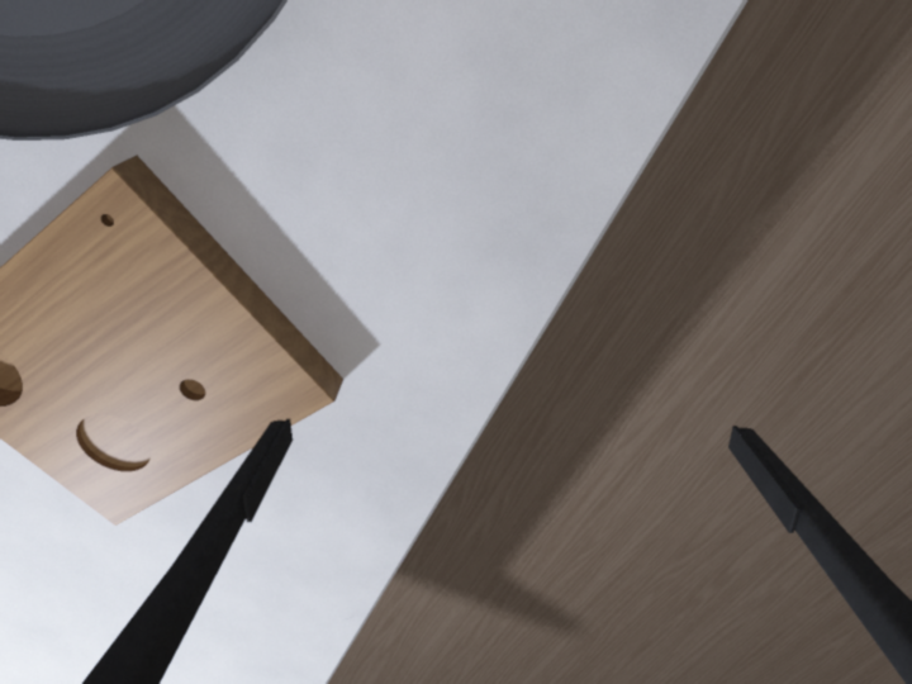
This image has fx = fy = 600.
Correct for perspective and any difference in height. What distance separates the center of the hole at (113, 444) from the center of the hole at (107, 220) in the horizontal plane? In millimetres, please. 109
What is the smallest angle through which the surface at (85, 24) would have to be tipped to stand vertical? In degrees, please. 87
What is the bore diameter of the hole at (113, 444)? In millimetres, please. 34
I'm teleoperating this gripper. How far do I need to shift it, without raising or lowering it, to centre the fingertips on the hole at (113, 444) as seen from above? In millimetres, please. 192
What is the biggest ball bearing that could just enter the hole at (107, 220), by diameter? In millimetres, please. 5
